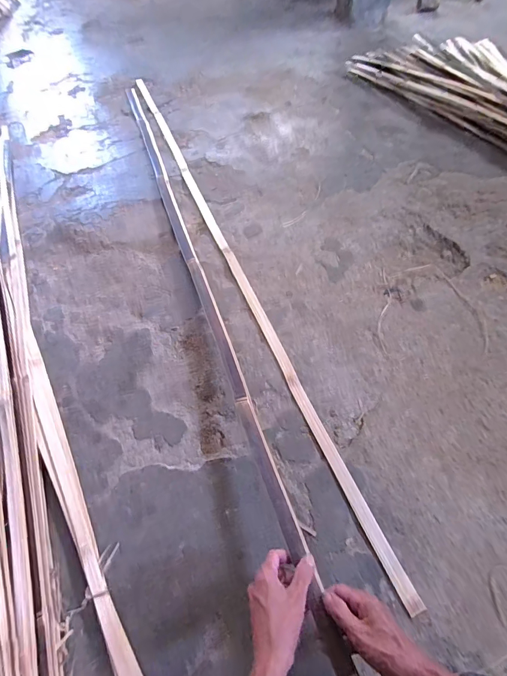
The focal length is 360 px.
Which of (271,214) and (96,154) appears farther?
(96,154)

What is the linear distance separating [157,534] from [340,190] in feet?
3.235

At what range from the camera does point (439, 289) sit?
2.799 ft

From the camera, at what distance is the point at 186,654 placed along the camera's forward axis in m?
0.507

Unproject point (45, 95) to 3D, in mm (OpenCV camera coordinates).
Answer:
(-897, -1047, 1550)

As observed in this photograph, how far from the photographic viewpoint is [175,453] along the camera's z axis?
2.201 ft

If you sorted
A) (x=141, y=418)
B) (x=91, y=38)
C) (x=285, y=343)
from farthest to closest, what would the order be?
(x=91, y=38), (x=285, y=343), (x=141, y=418)

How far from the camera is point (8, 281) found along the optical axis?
2.960 ft

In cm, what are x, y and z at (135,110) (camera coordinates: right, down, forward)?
(-46.7, -89.7, 141.7)

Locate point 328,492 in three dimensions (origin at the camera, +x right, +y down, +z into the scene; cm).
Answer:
(12.8, 26.2, 60.9)

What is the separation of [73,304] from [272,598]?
766 millimetres

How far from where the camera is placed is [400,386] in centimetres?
71.1

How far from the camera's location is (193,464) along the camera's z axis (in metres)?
0.655

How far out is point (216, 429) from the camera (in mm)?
693

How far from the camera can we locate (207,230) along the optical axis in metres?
1.001

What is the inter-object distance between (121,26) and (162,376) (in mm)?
2304

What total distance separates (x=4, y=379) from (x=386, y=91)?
5.296 feet

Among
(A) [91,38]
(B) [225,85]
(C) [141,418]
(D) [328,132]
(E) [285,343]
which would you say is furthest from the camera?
(A) [91,38]

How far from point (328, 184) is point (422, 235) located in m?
0.315

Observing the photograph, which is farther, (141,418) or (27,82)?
(27,82)

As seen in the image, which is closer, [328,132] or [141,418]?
[141,418]

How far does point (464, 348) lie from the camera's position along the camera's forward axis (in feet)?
2.462

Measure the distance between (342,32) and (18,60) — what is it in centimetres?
162.9
